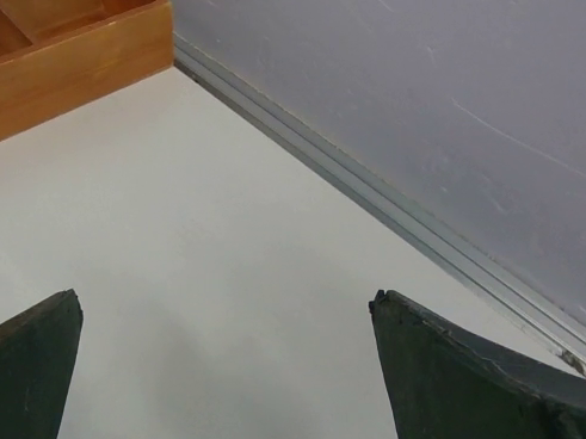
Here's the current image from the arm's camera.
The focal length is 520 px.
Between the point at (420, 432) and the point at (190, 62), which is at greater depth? the point at (190, 62)
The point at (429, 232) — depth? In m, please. roughly 0.332m
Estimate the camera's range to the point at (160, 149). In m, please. roughly 0.309m
